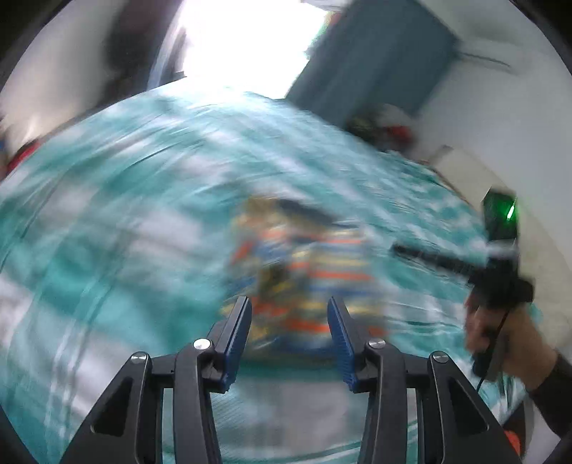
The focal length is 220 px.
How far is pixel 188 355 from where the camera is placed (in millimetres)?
66

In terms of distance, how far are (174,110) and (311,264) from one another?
54.0 centimetres

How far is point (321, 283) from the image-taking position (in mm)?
253

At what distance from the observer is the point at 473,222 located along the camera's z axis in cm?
85.6

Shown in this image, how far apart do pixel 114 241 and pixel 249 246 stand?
158 millimetres

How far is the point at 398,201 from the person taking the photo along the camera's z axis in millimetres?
791

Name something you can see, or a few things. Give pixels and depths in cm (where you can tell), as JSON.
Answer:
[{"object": "window", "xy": [247, 43]}, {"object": "bedsheet", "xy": [107, 221], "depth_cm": 18.5}, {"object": "striped garment", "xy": [304, 278], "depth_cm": 24.7}]

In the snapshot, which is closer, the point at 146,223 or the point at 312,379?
the point at 312,379

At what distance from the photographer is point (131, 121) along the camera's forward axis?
0.329 meters

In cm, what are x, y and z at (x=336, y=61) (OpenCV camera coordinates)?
(45.4, -175.8, 153.6)

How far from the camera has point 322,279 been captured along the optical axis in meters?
0.259

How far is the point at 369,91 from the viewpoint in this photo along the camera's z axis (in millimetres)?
1692

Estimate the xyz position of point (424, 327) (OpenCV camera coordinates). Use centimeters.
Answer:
(24.6, 15.1, 32.3)

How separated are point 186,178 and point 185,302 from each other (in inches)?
7.85

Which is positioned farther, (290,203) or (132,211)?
(290,203)

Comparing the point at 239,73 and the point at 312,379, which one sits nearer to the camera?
the point at 312,379

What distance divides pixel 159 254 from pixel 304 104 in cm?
217.8

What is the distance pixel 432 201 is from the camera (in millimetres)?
1047
